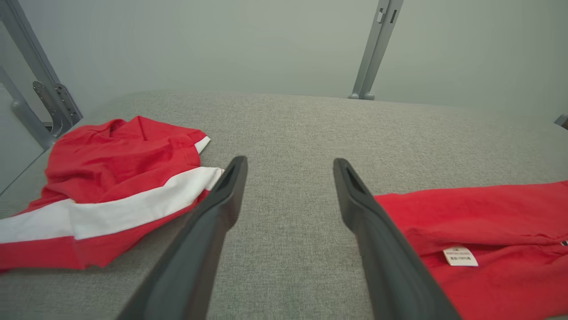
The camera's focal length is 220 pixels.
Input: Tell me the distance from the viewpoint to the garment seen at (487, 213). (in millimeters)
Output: 213
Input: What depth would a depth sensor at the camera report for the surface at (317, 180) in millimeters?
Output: 253
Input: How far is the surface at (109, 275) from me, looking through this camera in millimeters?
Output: 168
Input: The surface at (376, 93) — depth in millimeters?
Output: 718
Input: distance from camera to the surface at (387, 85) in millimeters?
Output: 702
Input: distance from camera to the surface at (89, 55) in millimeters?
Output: 528
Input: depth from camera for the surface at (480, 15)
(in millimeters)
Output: 556
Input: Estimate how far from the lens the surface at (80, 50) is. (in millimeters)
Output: 516
